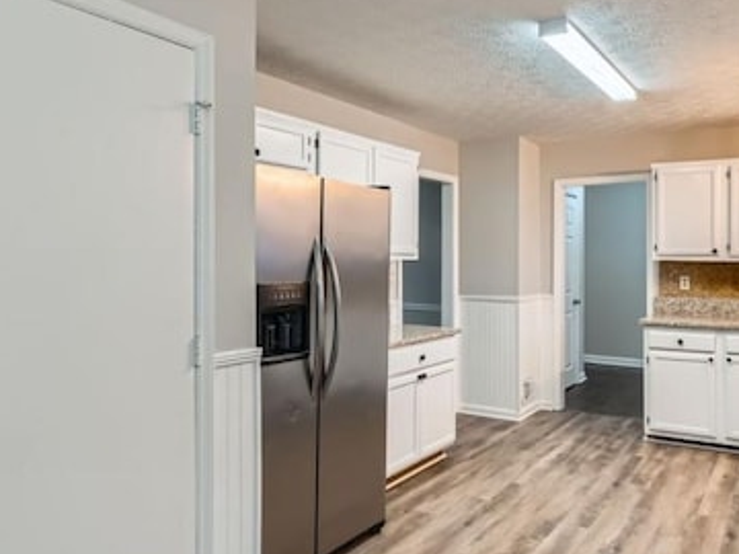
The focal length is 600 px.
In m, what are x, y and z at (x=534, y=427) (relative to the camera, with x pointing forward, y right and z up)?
(4.77, 1.36, -1.22)

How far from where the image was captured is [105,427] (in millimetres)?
1859

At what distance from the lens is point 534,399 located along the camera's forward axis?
207 inches

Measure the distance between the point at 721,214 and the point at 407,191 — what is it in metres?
2.35

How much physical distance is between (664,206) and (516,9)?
101 inches

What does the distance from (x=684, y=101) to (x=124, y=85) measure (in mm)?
3326

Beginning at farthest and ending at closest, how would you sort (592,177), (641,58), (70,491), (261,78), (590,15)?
1. (592,177)
2. (261,78)
3. (641,58)
4. (590,15)
5. (70,491)

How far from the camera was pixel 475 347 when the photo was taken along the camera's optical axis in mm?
5224

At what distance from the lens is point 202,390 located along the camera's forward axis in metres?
2.09

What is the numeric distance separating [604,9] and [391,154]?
5.50ft

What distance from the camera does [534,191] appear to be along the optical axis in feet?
17.2

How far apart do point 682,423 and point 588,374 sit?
8.95ft

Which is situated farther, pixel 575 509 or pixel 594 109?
pixel 594 109

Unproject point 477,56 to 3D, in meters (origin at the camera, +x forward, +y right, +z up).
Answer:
(3.07, 0.58, 1.16)

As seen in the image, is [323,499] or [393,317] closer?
[323,499]

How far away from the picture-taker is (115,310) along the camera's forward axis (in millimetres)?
1872

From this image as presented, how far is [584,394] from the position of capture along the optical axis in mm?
5811

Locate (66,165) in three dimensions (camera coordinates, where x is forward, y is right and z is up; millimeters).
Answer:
(1752, -781, 302)

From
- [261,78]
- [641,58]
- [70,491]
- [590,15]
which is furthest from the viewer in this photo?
[261,78]

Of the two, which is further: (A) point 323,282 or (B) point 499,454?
(B) point 499,454

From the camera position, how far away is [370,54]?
3.14m

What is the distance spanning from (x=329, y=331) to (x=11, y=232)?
1.32 meters

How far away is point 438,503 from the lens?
337 cm
